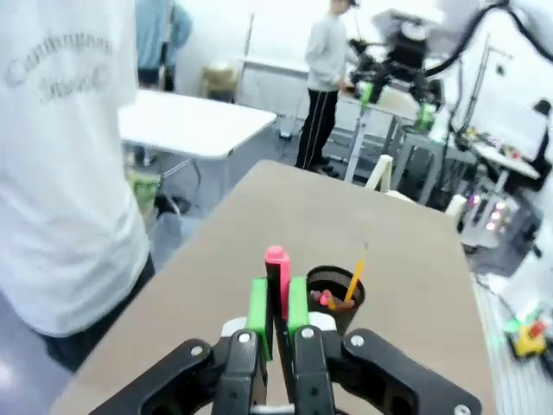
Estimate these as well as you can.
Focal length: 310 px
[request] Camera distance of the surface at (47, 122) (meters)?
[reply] 0.333
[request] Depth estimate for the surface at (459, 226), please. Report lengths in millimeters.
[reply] 2597
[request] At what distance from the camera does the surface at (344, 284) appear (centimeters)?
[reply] 43.8
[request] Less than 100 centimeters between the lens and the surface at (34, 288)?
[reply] yes
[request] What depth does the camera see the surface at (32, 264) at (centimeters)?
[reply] 38.9
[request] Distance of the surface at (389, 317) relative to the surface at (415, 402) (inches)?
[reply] 18.3
